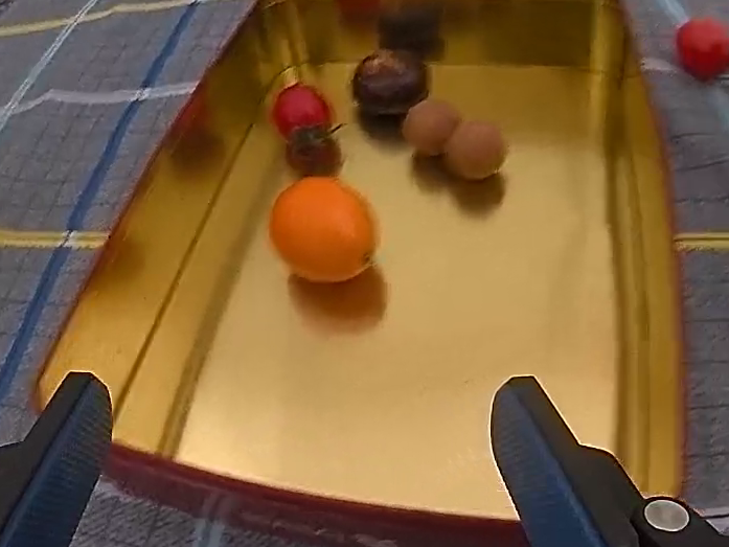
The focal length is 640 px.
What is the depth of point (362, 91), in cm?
28.9
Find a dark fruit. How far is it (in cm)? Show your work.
Position in the image: (391, 82)
Opposite edges: (351, 83), (428, 83)
Size in pixels = 428 − 351 = 77 px
Real size ≈ 3.5 cm
Distance = focal length × real size / size in pixels = 640 × 3.5 / 77 = 29.1 cm
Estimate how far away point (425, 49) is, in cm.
31.2
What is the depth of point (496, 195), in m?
0.25
